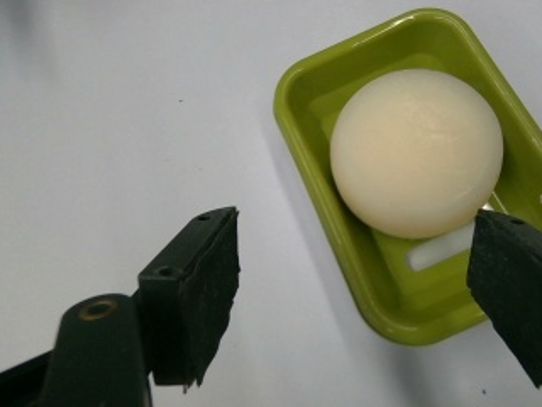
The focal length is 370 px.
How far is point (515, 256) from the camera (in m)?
0.078
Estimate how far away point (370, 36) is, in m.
0.165
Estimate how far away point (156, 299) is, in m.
0.066
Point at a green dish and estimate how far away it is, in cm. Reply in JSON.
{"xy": [417, 306], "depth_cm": 15.3}
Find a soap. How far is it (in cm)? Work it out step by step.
Location: (417, 139)
Endpoints: (331, 154), (502, 154)
Size in the image = 502 - 331 = 171 px
Physical size ≈ 6.4 cm
Depth = focal length · physical size / size in the image = 370 · 6.4 / 171 = 13.8 cm
